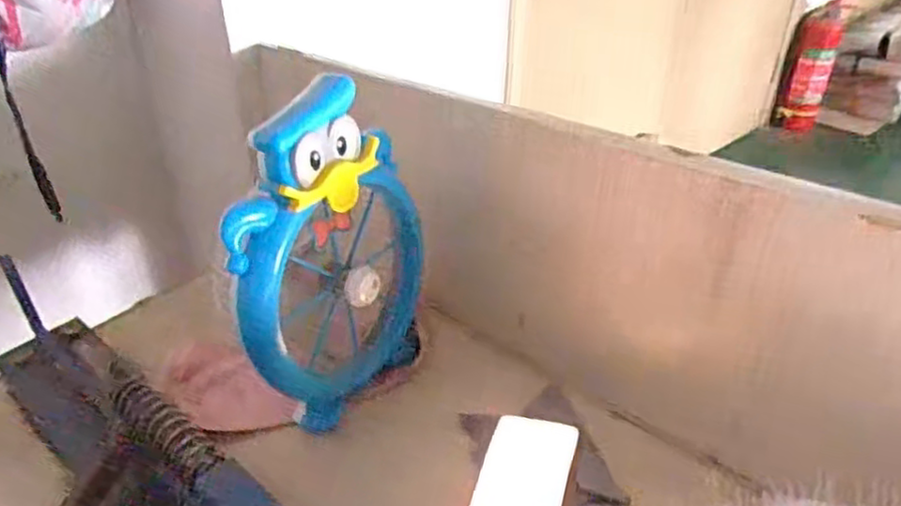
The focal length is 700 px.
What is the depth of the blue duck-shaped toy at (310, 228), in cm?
65.3
